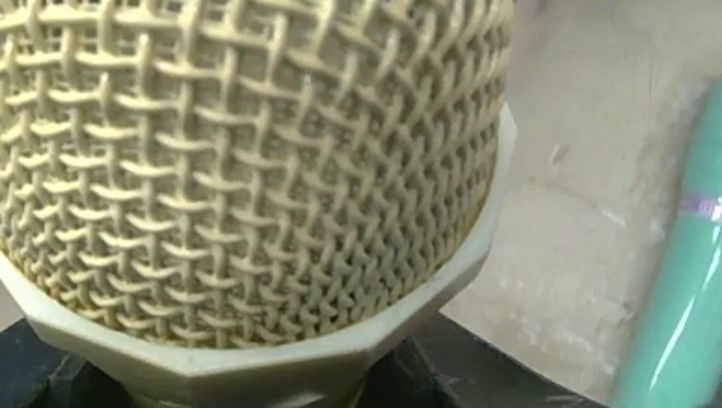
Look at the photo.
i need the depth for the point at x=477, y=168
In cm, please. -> Estimated at 8.2 cm.
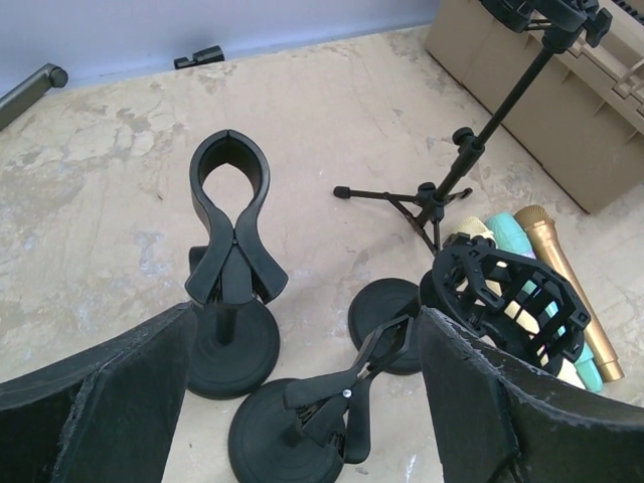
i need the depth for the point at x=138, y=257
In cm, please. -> Estimated at 46.1 cm.
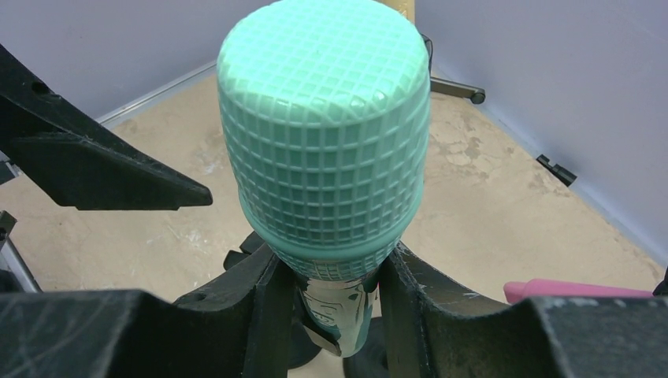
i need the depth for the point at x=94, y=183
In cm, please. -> Estimated at 15.7 cm.
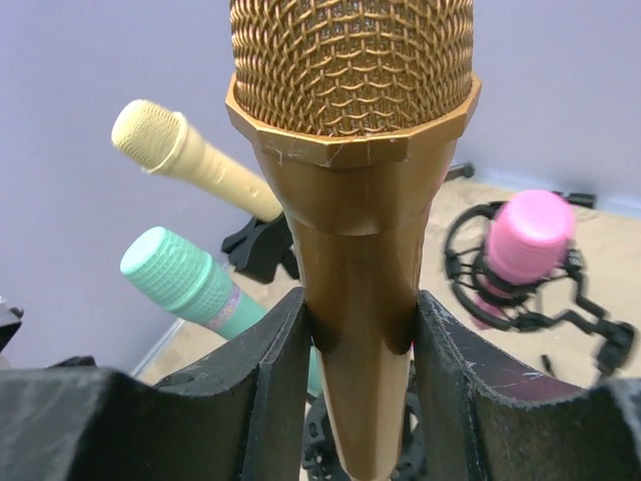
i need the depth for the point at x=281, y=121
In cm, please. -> Estimated at 7.8 cm.
